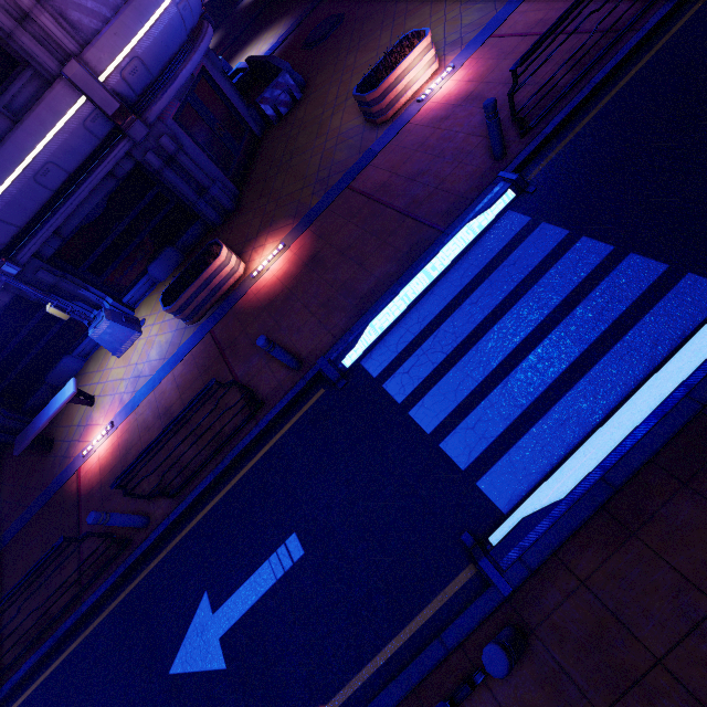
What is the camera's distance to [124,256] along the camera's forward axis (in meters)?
11.0

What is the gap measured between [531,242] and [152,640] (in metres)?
9.15

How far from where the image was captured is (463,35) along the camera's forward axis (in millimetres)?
9266

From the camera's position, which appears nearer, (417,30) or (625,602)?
(625,602)

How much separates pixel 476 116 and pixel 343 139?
3930 millimetres

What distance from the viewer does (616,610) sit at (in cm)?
333

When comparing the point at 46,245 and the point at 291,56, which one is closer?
the point at 46,245

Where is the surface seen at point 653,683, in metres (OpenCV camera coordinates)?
(2.58, 2.83, 3.04)

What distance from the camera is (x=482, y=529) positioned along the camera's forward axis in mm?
4324

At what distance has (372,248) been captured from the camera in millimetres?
7324

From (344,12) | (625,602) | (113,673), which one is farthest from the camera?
(344,12)

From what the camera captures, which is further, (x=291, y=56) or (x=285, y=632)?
(x=291, y=56)

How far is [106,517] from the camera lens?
6352mm

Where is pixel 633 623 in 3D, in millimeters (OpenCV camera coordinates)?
(2570, 2479, 3244)

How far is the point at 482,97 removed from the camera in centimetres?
774

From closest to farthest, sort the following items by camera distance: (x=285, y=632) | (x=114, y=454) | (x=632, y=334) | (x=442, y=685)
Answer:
(x=442, y=685) < (x=632, y=334) < (x=285, y=632) < (x=114, y=454)

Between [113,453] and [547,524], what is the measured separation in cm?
940

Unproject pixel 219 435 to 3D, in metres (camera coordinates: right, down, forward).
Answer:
(-2.70, 1.65, 7.10)

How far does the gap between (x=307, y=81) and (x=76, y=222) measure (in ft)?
31.5

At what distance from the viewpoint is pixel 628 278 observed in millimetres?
4777

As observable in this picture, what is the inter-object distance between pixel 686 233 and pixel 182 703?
9677 millimetres

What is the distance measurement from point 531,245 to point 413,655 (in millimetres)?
5919

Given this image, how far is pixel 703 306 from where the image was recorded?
4.22 m
